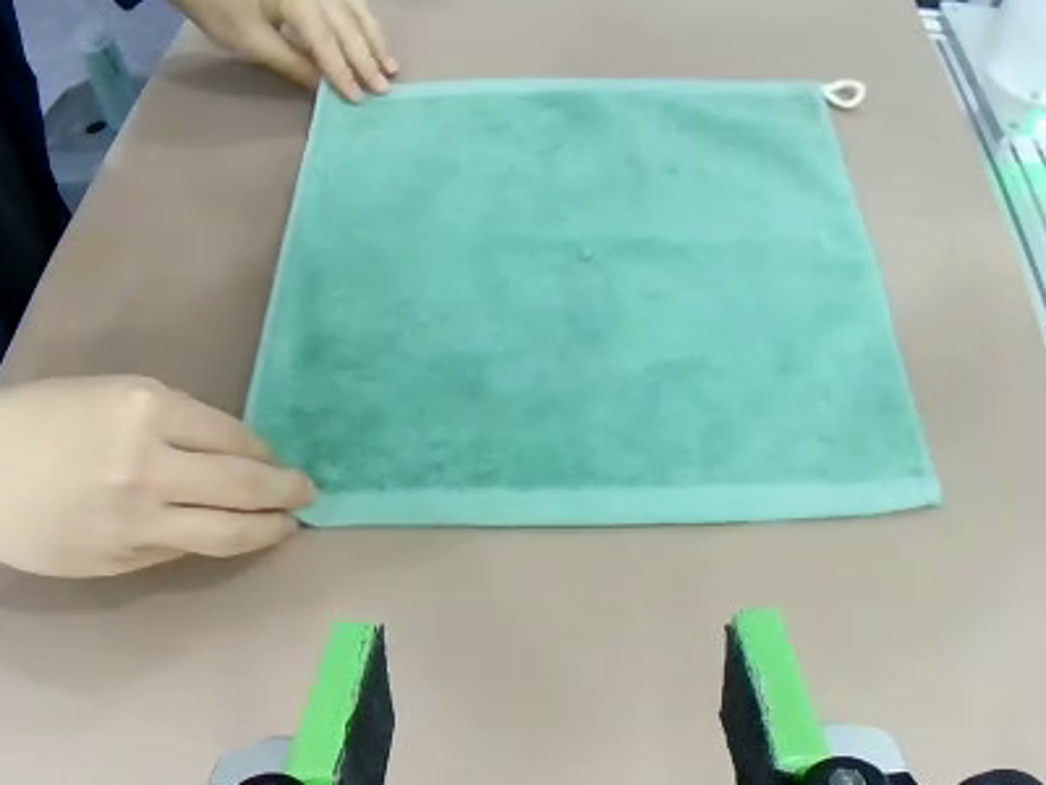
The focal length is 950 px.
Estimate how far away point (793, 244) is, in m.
0.53
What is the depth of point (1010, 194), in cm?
76.2
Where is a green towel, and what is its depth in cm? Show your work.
Pixel: (568, 302)
Opposite edges: (270, 303), (885, 303)
Size in the image = 885 - 270 = 615 px
True size ≈ 34.1 cm
Depth = focal length * true size / size in the image = 950 * 34.1 / 615 = 52.7 cm
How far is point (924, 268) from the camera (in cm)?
51.9
